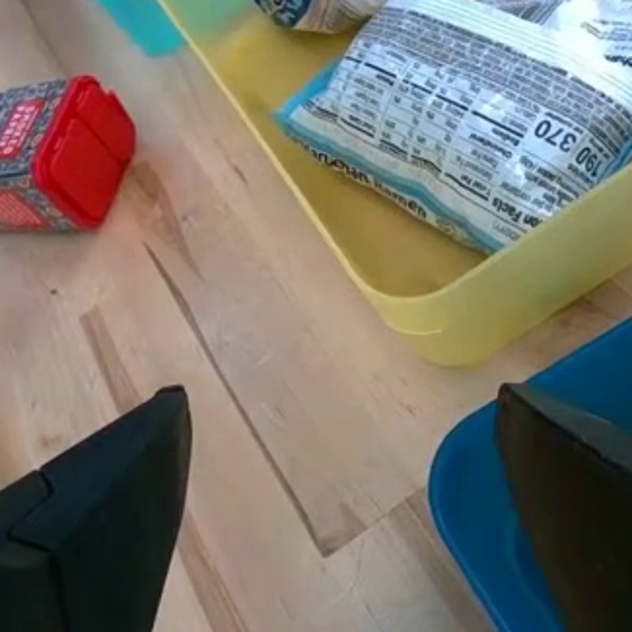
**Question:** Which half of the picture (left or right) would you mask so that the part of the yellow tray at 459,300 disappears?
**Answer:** Right.

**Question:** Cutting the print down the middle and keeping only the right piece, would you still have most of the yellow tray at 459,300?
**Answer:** Yes.

